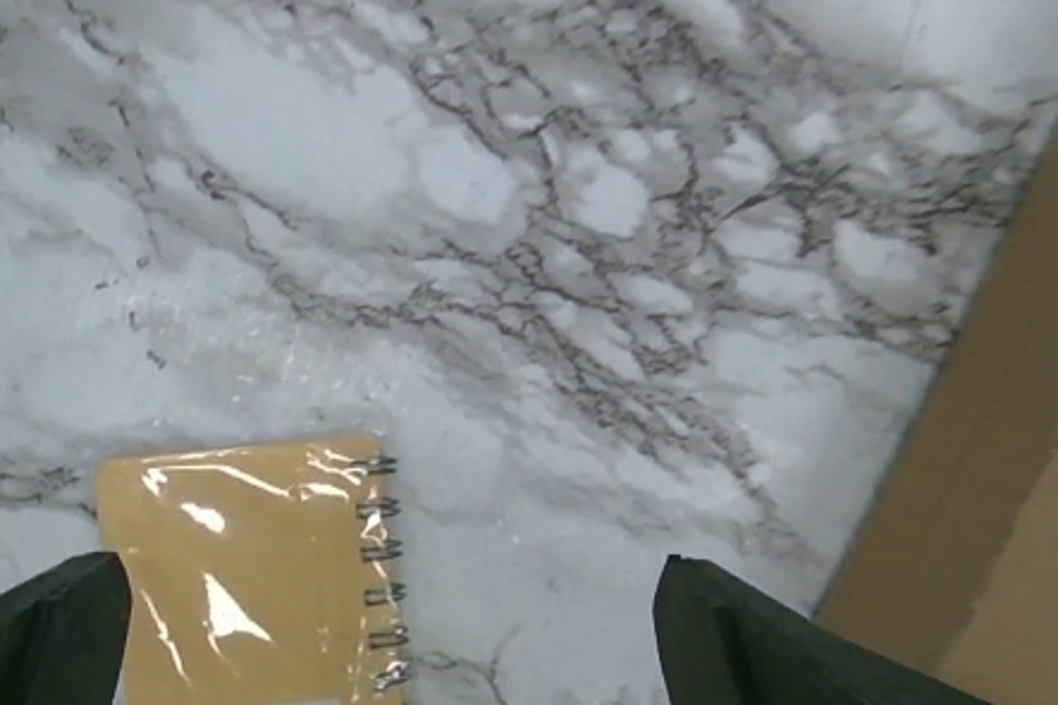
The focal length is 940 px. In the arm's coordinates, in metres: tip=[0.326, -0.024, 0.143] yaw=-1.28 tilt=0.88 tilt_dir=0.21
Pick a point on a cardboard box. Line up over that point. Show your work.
Cardboard box: at (1016, 567)
Where the gripper would land: (368, 528)
Gap right in the image: about 0.162 m
Gap up in the image: about -0.008 m
Image right, in the arm's axes = (cos(yaw), sin(yaw)) = (cos(-1.28), sin(-1.28)) = (0.287, -0.958)
Image up, in the arm's axes = (-sin(yaw), cos(yaw)) = (0.958, 0.287)
Move = gap right * image right + gap up * image up = 0.162 * (0.287, -0.958) + (-0.008) * (0.958, 0.287) = (0.039, -0.157) m
New position = tip + move = (0.326, -0.024) + (0.039, -0.157) = (0.365, -0.181) m
Length of the move = sqrt(0.039^2 + (-0.157)^2) = 0.162 m
Lined up before moving (within 0.02 m)? 0.162 >= 0.02, so no
